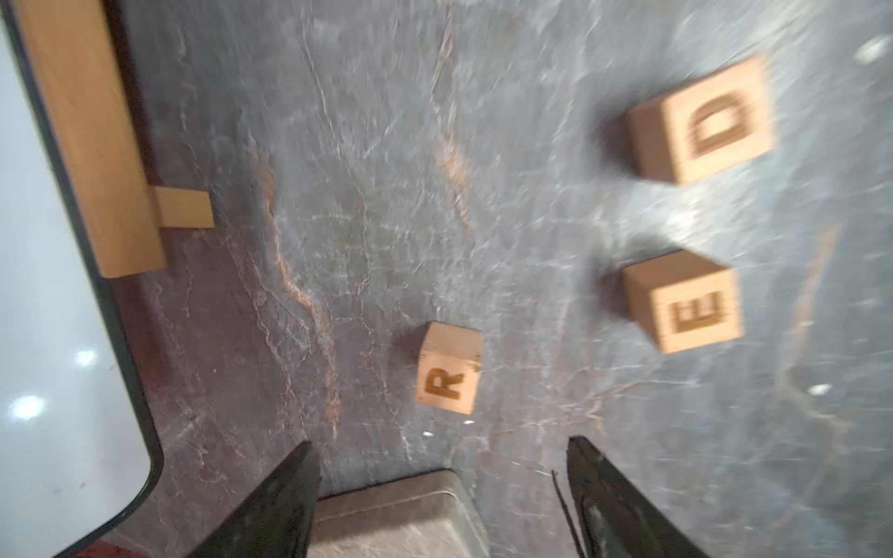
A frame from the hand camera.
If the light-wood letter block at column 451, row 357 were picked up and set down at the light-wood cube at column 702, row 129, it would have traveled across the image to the right.
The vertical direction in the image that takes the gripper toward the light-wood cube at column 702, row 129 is up.
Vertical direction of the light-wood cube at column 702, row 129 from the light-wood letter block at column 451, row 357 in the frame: up
